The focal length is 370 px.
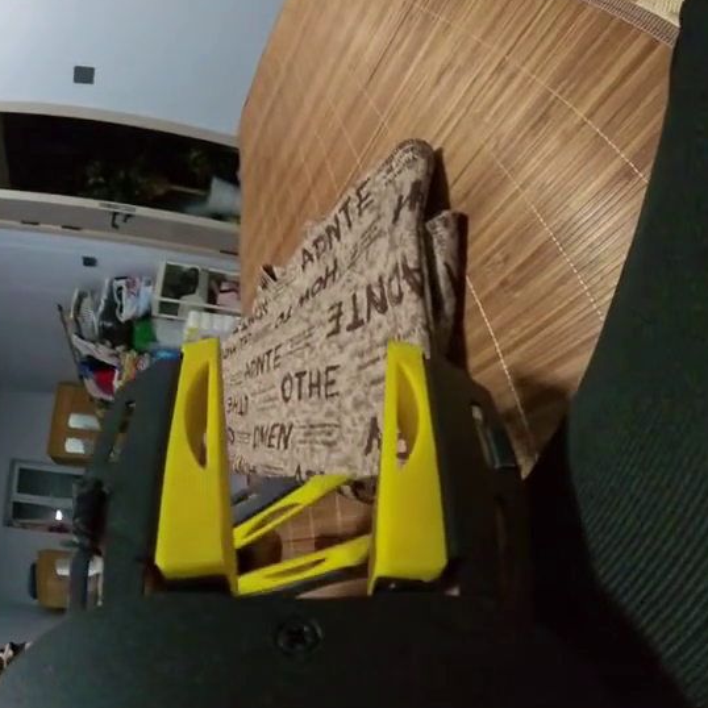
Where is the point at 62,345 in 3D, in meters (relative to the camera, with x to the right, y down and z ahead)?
(-3.394, -0.116, 3.451)

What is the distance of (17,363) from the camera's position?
3631 mm

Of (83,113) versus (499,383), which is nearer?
(499,383)

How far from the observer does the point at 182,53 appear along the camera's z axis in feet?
4.591

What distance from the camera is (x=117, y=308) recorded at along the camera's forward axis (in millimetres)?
2631

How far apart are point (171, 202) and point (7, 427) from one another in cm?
444.6

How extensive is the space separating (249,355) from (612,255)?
0.590m

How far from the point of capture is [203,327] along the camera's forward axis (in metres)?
2.742

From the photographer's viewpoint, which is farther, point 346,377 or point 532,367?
point 346,377

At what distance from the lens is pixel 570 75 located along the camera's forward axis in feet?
0.612

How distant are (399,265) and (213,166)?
360.3 cm

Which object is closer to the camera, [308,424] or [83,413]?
[308,424]

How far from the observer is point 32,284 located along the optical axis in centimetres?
256.1

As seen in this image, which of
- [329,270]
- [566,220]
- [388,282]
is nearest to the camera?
[566,220]

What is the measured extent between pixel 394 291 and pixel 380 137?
8.67 inches

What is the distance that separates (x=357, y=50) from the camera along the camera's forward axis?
1.496 ft

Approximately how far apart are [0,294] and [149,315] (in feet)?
5.960

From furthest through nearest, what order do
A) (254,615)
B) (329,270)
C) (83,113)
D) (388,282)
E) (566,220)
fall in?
(83,113) > (329,270) > (388,282) > (566,220) > (254,615)

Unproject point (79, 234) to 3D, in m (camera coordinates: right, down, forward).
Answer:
(-2.115, -0.954, 2.277)

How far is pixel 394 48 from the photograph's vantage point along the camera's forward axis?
370 millimetres

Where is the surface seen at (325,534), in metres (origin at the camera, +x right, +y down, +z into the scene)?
(-0.030, 0.215, 0.407)

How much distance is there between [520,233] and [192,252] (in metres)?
2.964

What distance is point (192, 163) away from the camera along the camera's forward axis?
3.045 m
